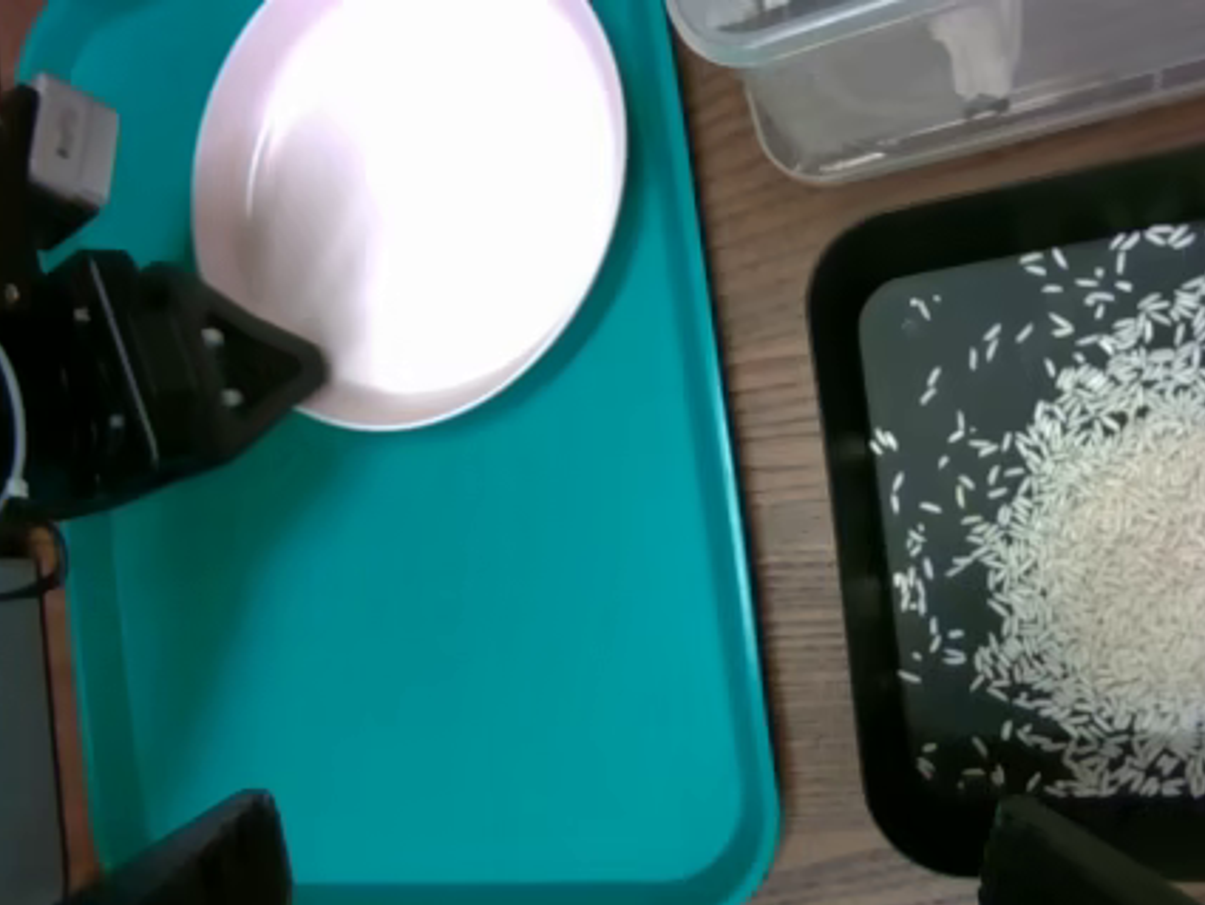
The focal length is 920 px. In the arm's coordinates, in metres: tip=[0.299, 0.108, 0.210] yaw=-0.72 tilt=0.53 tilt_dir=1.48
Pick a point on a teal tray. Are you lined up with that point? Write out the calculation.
Teal tray: pixel (415, 628)
Spot straight below the gripper: (847, 611)
Error right in the picture ≈ -0.163 m
Error up in the picture ≈ -0.016 m
Picture right, in the arm's axes = (cos(yaw), sin(yaw)) = (cos(-0.72), sin(-0.72)) = (0.752, -0.659)
Picture up, in the arm's axes = (-sin(yaw), cos(yaw)) = (0.659, 0.752)
Move = error right * picture right + error up * picture up = -0.163 * (0.752, -0.659) + (-0.016) * (0.659, 0.752) = (-0.133, 0.095) m
Target = tip + move = (0.299, 0.108) + (-0.133, 0.095) = (0.166, 0.203) m
Length of the move = sqrt((-0.133)^2 + 0.095^2) = 0.163 m
Lined up (within 0.02 m)? 0.163 >= 0.02, so no
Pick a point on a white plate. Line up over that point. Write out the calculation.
White plate: pixel (406, 182)
Spot straight below the gripper: (847, 611)
Error right in the picture ≈ -0.166 m
Error up in the picture ≈ 0.155 m
Picture right, in the arm's axes = (cos(yaw), sin(yaw)) = (cos(-0.72), sin(-0.72)) = (0.752, -0.659)
Picture up, in the arm's axes = (-sin(yaw), cos(yaw)) = (0.659, 0.752)
Move = error right * picture right + error up * picture up = -0.166 * (0.752, -0.659) + 0.155 * (0.659, 0.752) = (-0.023, 0.226) m
Target = tip + move = (0.299, 0.108) + (-0.023, 0.226) = (0.276, 0.334) m
Length of the move = sqrt((-0.023)^2 + 0.226^2) = 0.227 m
Lined up before moving (within 0.02 m)? 0.227 >= 0.02, so no
